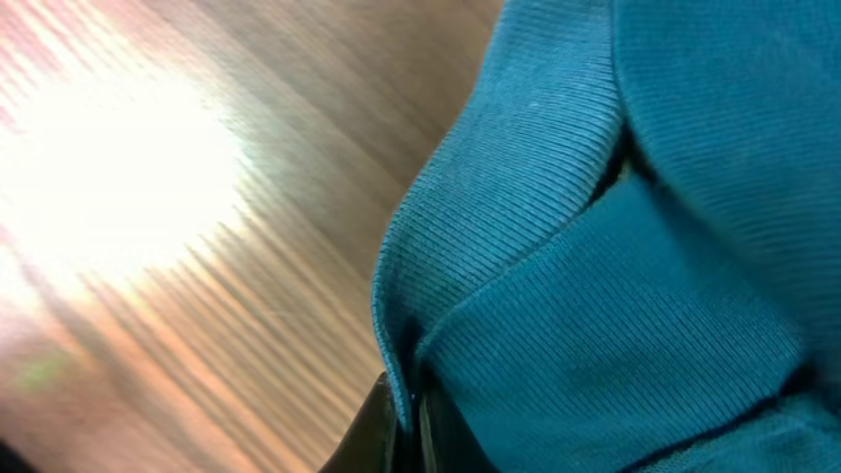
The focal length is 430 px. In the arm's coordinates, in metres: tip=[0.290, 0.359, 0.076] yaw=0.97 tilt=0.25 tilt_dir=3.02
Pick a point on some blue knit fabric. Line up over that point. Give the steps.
Blue knit fabric: pixel (614, 321)
Going straight down, the gripper lands at: (441, 277)
Error right in the image ≈ 0.058 m
Error up in the image ≈ -0.001 m
Image right, in the arm's axes = (cos(yaw), sin(yaw)) = (cos(0.97), sin(0.97)) = (0.565, 0.825)
Image up, in the arm's axes = (-sin(yaw), cos(yaw)) = (-0.825, 0.565)
Move = error right * image right + error up * image up = 0.058 * (0.565, 0.825) + (-0.001) * (-0.825, 0.565) = (0.034, 0.047) m
Goal = tip + move = (0.290, 0.359) + (0.034, 0.047) = (0.324, 0.406) m
Distance to move = sqrt(0.034^2 + 0.047^2) = 0.058 m
Already lined up (within 0.02 m)? 0.058 >= 0.02, so no
